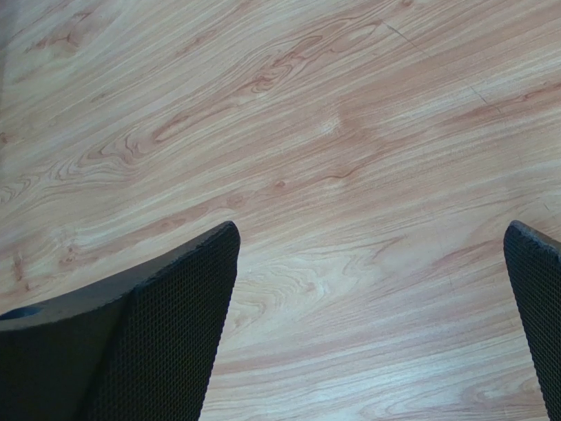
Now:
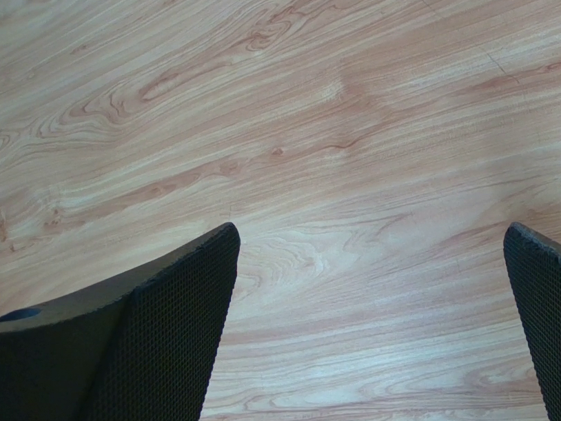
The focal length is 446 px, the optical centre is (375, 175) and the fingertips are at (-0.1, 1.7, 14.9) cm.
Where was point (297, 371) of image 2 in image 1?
[299, 396]
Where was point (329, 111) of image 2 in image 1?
[327, 145]
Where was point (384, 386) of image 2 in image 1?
[385, 407]
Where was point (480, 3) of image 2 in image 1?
[462, 42]
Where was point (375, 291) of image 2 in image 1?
[374, 313]
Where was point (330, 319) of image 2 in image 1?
[331, 342]
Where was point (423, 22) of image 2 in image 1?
[411, 61]
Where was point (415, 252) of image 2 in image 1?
[410, 273]
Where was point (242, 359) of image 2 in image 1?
[247, 386]
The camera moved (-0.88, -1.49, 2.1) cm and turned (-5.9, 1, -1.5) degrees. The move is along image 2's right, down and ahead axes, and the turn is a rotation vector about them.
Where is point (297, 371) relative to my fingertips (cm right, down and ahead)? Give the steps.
Same point in image 1: (299, 396)
Lens distortion: small
Without the rotation = (299, 396) rotated by (5.9, -1, 1.5) degrees = (290, 340)
Shift in y = 340 - 371 = -31 px
Pixels from centre = 340 - 175 = 165 px
Depth = (focal length × move down - pixels from centre × move ahead) / shift = (446 × (-1.49) - 165 × 2.1) / (-31) = (-664.54 - 346.5) / (-31) = -1011.04 / (-31) = 32.6 cm
Right of the camera = (x - centre x) × depth / focal length = (297 - 375) × 32.6 / 446 = -5.7 cm
Down from the camera = (y - centre y) × depth / focal length = (371 - 175) × 32.6 / 446 = 14.3 cm
From the fingertips = (right, down, depth) - fingertips = (-5.7, 14.3, 32.6) - (-0.1, 1.7, 14.9) = (-5.6, 12.6, 17.7) cm
Between the fingers? no
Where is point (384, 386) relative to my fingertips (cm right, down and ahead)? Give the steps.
Same point in image 1: (385, 407)
Lens distortion: small
Without the rotation = (385, 407) rotated by (5.9, -1, 1.5) degrees = (372, 351)
Shift in y = 351 - 386 = -35 px
Pixels from centre = 351 - 175 = 176 px
Depth = (focal length × move down - pixels from centre × move ahead) / shift = (446 × (-1.49) - 176 × 2.1) / (-35) = (-664.54 - 369.6) / (-35) = -1034.14 / (-35) = 29.5 cm
Right of the camera = (x - centre x) × depth / focal length = (384 - 375) × 29.5 / 446 = 0.6 cm
Down from the camera = (y - centre y) × depth / focal length = (386 - 175) × 29.5 / 446 = 14.0 cm
From the fingertips = (right, down, depth) - fingertips = (0.6, 14.0, 29.5) - (-0.1, 1.7, 14.9) = (0.7, 12.3, 14.6) cm
Between the fingers? no
